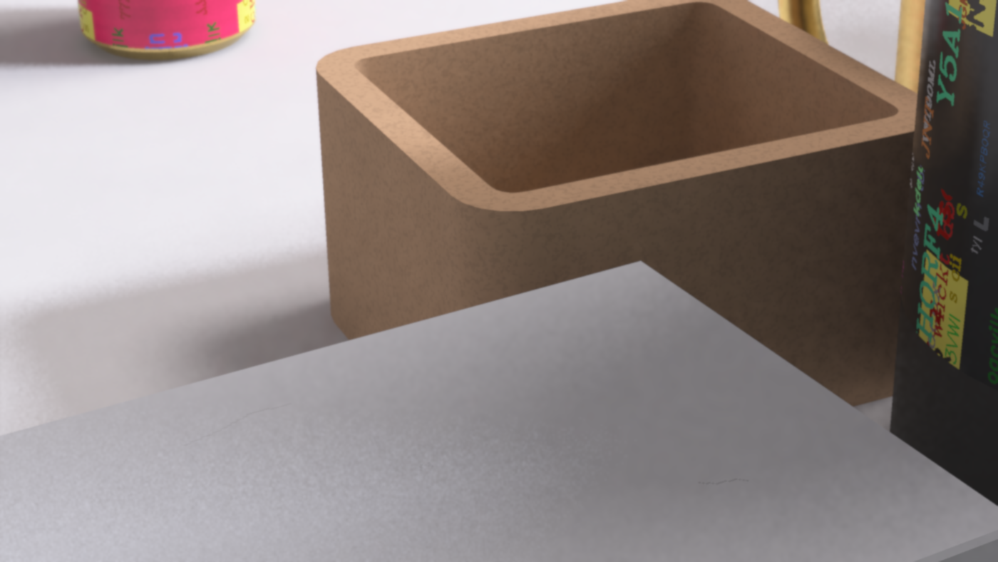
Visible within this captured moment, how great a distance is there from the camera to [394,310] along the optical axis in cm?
39.3

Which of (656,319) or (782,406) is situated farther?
(656,319)

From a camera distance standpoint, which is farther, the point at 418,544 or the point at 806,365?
the point at 806,365

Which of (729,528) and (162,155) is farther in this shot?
(162,155)

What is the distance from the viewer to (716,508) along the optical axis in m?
0.269

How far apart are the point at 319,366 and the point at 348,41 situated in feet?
0.990

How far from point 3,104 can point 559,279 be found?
0.255 meters

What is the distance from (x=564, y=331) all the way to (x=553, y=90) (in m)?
0.132

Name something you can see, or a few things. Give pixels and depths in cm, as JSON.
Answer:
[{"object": "bin", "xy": [612, 109], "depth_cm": 44.6}]

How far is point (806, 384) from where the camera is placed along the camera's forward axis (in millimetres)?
299

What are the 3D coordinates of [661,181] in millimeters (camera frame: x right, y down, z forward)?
(29, -18, 354)

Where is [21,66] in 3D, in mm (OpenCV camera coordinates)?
(-141, -63, 580)

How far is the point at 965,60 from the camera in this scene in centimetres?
30.9

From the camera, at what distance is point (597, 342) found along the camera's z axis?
31.1 centimetres

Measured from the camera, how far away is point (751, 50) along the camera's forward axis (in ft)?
1.414

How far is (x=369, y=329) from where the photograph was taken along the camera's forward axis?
0.410 metres

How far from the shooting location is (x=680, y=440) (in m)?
0.285
